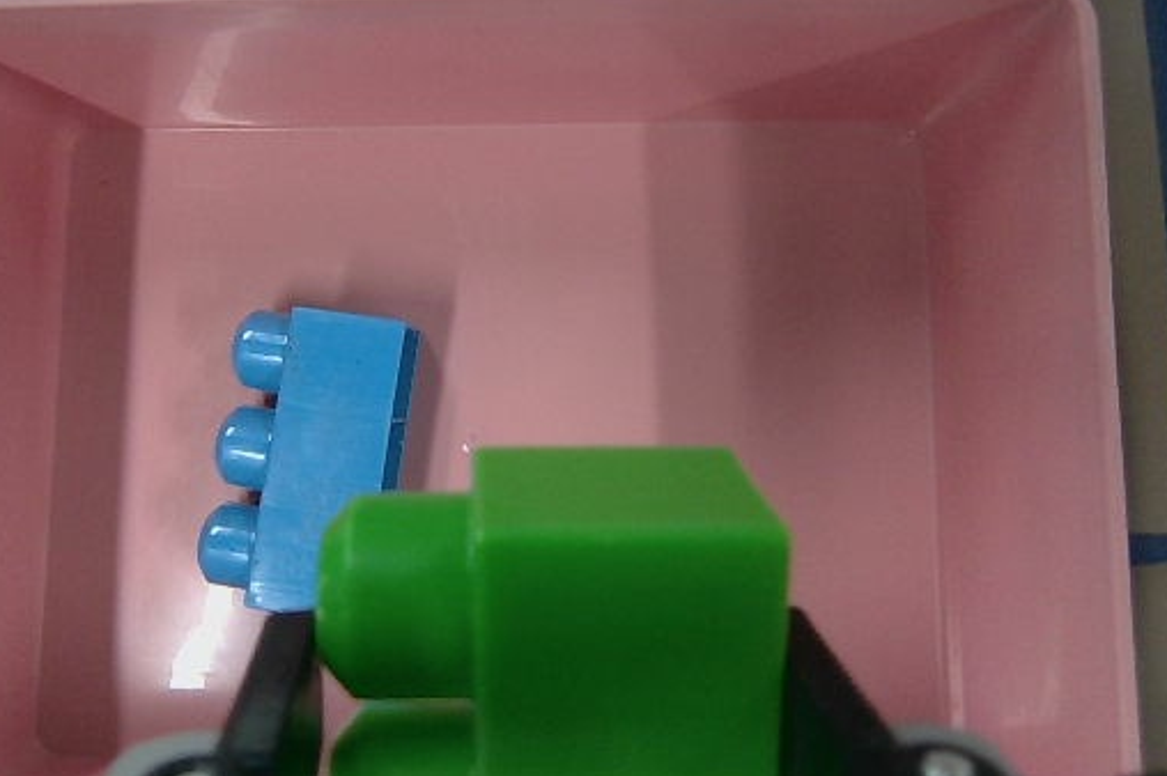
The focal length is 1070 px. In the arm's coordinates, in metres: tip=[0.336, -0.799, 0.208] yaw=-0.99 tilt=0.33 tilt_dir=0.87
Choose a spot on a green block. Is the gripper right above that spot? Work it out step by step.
Green block: pixel (593, 598)
Going straight down, the gripper lands at: (531, 659)
Offset right in the picture ≈ 0.009 m
Offset up in the picture ≈ 0.012 m
Picture right, in the arm's axes = (cos(yaw), sin(yaw)) = (cos(-0.99), sin(-0.99)) = (0.549, -0.836)
Picture up, in the arm's axes = (-sin(yaw), cos(yaw)) = (0.836, 0.549)
Move = offset right · picture right + offset up · picture up = 0.009 · (0.549, -0.836) + 0.012 · (0.836, 0.549) = (0.015, -0.001) m
Target = tip + move = (0.336, -0.799) + (0.015, -0.001) = (0.351, -0.800) m
Length of the move = √(0.015² + (-0.001)²) = 0.015 m
Lined up (within 0.02 m)? 0.015 < 0.02, so yes
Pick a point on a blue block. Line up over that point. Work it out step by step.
Blue block: pixel (322, 448)
Going straight down, the gripper lands at: (531, 659)
Offset right in the picture ≈ -0.070 m
Offset up in the picture ≈ 0.040 m
Picture right, in the arm's axes = (cos(yaw), sin(yaw)) = (cos(-0.99), sin(-0.99)) = (0.549, -0.836)
Picture up, in the arm's axes = (-sin(yaw), cos(yaw)) = (0.836, 0.549)
Move = offset right · picture right + offset up · picture up = -0.070 · (0.549, -0.836) + 0.040 · (0.836, 0.549) = (-0.005, 0.080) m
Target = tip + move = (0.336, -0.799) + (-0.005, 0.080) = (0.331, -0.719) m
Length of the move = √((-0.005)² + 0.080²) = 0.080 m
Lined up before moving (within 0.02 m)? 0.080 ≥ 0.02, so no
